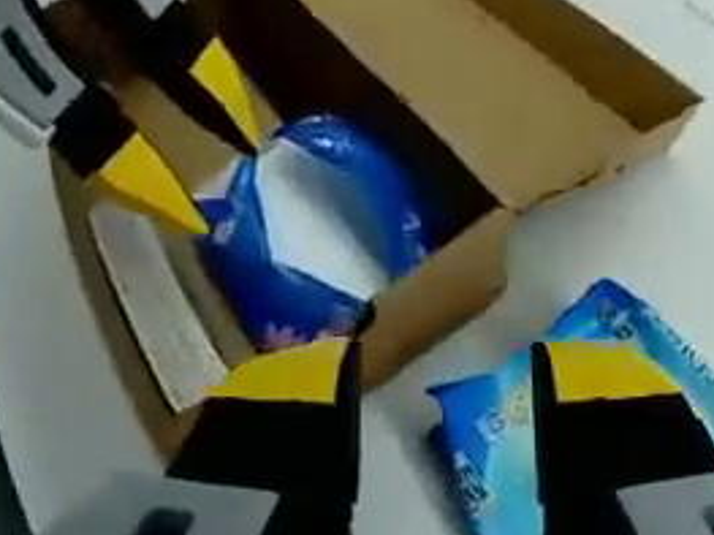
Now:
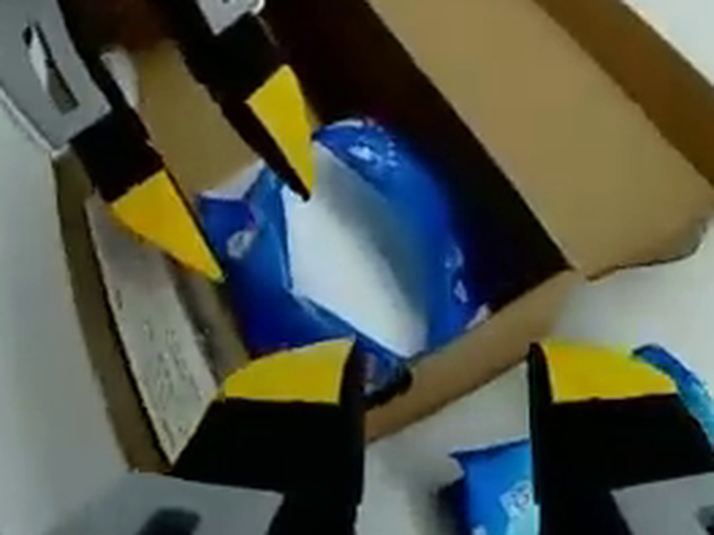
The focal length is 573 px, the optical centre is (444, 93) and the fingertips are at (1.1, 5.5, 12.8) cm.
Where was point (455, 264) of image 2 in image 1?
[413, 226]
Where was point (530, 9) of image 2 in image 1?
[464, 5]
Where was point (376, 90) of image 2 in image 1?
[330, 90]
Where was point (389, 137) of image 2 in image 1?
[346, 126]
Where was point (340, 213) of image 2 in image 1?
[307, 191]
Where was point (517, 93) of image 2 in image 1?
[451, 75]
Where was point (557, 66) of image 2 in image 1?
[492, 51]
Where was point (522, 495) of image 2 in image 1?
[496, 424]
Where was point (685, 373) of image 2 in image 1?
[632, 299]
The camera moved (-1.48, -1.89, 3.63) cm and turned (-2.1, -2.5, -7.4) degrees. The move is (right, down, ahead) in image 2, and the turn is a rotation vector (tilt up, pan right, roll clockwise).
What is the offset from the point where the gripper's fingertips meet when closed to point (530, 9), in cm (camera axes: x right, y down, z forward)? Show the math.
In image 1: (464, 5)
Lens distortion: too large to triangulate
Estimated depth: about 36.2 cm
Right of the camera = (x - centre x) * depth / focal length = (530 - 444) * 36.2 / 573 = 5.4 cm
Down from the camera = (y - centre y) * depth / focal length = (9 - 93) * 36.2 / 573 = -5.3 cm
Offset = (right, down, depth) - fingertips = (5.4, -5.3, 36.2) - (1.1, 5.5, 12.8) = (4.3, -10.8, 23.4) cm
Would the fingertips close on that exact spot? no
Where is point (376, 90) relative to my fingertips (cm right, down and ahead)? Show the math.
In image 1: (330, 90)
Lens distortion: small
Without the rotation = (330, 90) rotated by (2.1, 2.5, 7.4) degrees = (358, 56)
Disparity in y = 56 - 90 = -34 px
Pixels from centre = 56 - 93 = -37 px
Depth = (focal length * move down - pixels from centre * move ahead) / disparity = (573 * (-1.89) - (-37) * 3.63) / (-34) = (-1082.97 - (-134.31)) / (-34) = -948.66 / (-34) = 27.9 cm
Right of the camera = (x - centre x) * depth / focal length = (376 - 444) * 27.9 / 573 = -3.3 cm
Down from the camera = (y - centre y) * depth / focal length = (90 - 93) * 27.9 / 573 = -0.1 cm
Offset = (right, down, depth) - fingertips = (-3.3, -0.1, 27.9) - (1.1, 5.5, 12.8) = (-4.4, -5.6, 15.1) cm
Would the fingertips close on that exact spot? no
